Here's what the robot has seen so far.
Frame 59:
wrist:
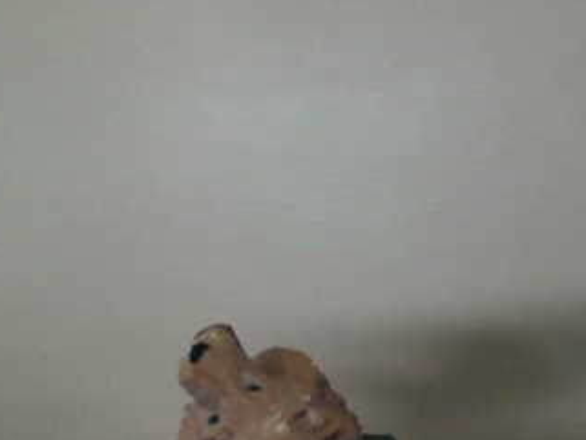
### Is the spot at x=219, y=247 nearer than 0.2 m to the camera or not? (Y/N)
N.

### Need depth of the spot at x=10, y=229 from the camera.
Roughly 0.293 m.

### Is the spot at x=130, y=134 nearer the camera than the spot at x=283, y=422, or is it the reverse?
The spot at x=283, y=422.

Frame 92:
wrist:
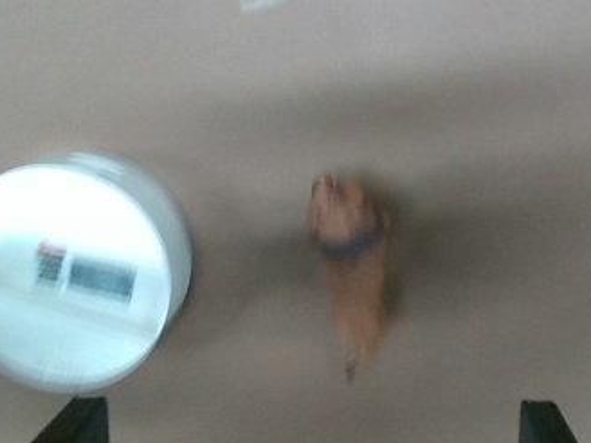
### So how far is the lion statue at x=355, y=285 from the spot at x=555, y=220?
Roughly 0.117 m.

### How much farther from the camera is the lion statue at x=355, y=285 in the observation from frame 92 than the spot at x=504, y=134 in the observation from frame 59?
0.065 m.

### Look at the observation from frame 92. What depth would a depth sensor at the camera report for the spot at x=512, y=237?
Roughly 0.362 m.

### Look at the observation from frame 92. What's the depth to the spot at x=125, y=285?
Roughly 0.369 m.

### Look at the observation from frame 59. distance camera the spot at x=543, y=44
Roughly 0.253 m.

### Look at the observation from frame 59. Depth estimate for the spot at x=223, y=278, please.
Roughly 0.276 m.

